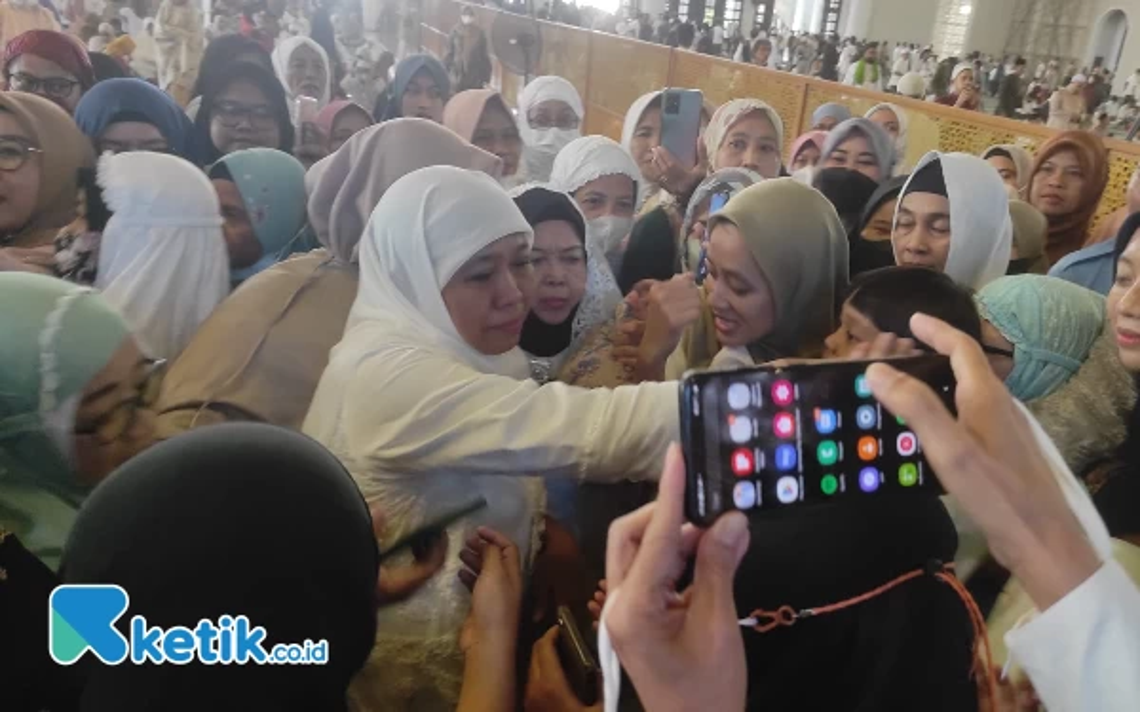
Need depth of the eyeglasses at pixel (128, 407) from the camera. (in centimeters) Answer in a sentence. The range from the camera to the eyeglasses at pixel (128, 407) is 95 cm.
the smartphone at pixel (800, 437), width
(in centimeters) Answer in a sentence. The width across the smartphone at pixel (800, 437) works out to 8 cm.
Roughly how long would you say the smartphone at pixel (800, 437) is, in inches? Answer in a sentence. The estimated length of the smartphone at pixel (800, 437) is 6 in.
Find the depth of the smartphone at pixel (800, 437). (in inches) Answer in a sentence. The range from the camera to the smartphone at pixel (800, 437) is 24 in.
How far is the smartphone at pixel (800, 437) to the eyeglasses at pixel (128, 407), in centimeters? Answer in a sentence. A string stretched from the smartphone at pixel (800, 437) to the eyeglasses at pixel (128, 407) would measure 65 cm.
